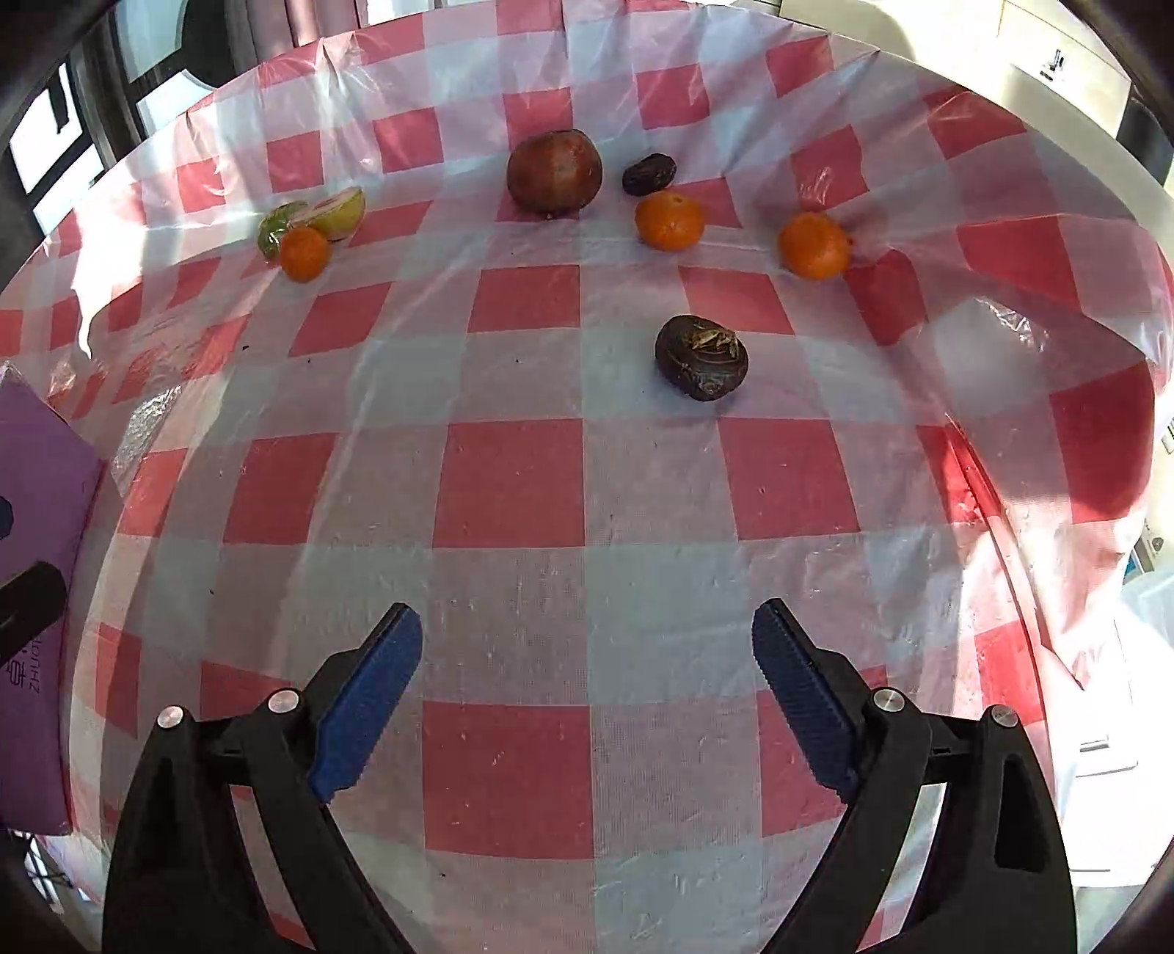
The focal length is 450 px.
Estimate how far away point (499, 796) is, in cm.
12.1
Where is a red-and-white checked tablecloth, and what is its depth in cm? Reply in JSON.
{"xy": [514, 485], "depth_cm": 17.3}
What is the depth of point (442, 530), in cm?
16.4
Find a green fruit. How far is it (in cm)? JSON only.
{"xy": [279, 224], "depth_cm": 25.0}
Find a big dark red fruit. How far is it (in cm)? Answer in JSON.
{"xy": [555, 173], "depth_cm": 23.1}
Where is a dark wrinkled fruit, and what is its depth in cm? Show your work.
Location: (703, 358)
Edges: (656, 337), (743, 380)
Span in the image = sqrt((743 - 656)^2 + (380 - 337)^2) = 97 px
Actual span ≈ 4.2 cm
Distance from the camera = focal length * actual span / span in the image = 450 * 4.2 / 97 = 19.5 cm
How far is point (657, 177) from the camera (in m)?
0.264
